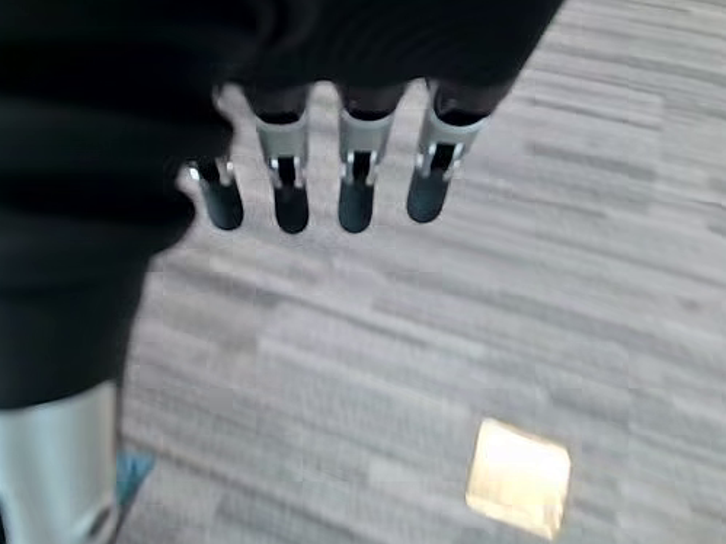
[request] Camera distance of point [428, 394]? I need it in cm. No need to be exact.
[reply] I'd estimate 67 centimeters.
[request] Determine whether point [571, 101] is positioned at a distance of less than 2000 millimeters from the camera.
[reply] Yes
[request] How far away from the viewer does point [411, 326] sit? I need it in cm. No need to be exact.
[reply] 73 centimeters from the camera.
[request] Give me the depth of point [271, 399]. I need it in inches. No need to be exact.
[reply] 26 inches, roughly.
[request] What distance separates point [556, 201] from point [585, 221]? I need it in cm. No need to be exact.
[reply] Somewhere around 6 centimeters.
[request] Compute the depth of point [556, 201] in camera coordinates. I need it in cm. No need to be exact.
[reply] It's roughly 86 centimeters from the lens.
